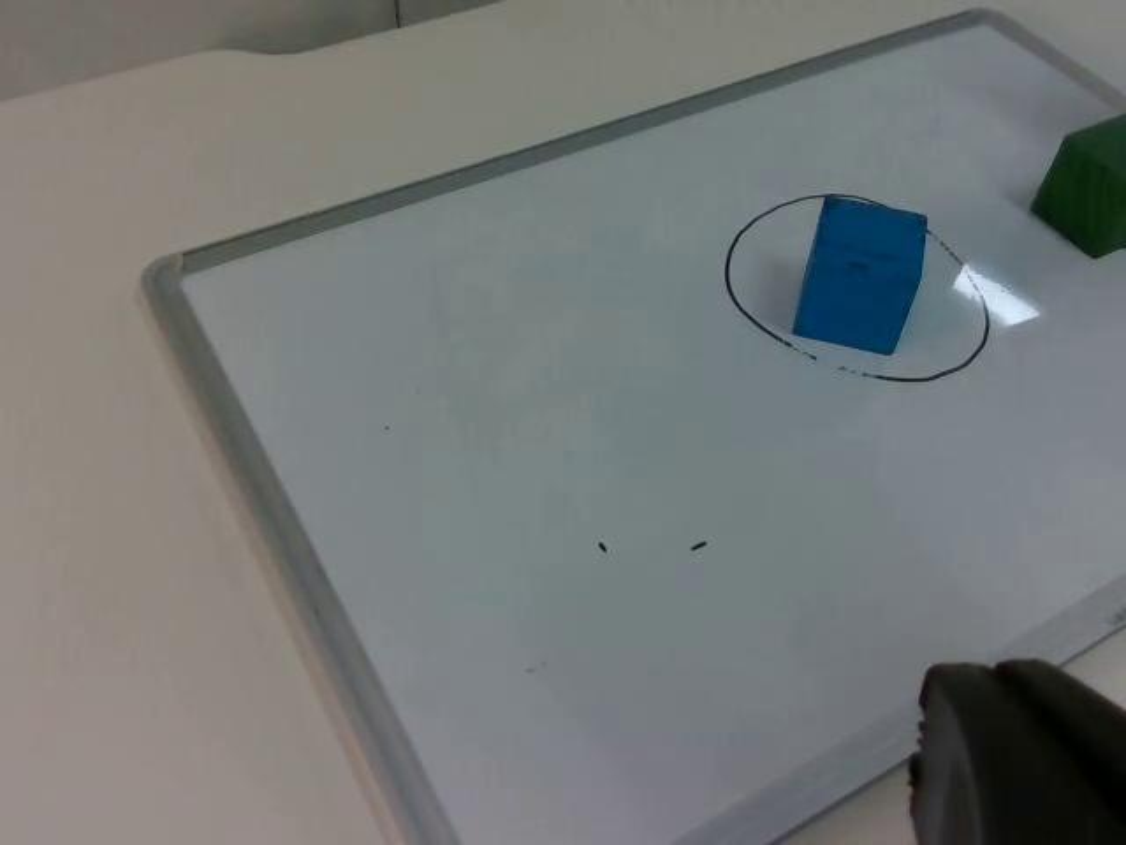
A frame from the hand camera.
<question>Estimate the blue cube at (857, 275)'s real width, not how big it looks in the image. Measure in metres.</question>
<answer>0.050 m</answer>
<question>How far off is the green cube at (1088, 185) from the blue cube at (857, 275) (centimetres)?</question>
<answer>16.6 cm</answer>
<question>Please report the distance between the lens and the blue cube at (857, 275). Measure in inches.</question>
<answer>19.5 in</answer>
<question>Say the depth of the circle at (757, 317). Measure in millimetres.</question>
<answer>546 mm</answer>
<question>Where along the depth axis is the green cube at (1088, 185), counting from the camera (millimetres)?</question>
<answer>567 mm</answer>
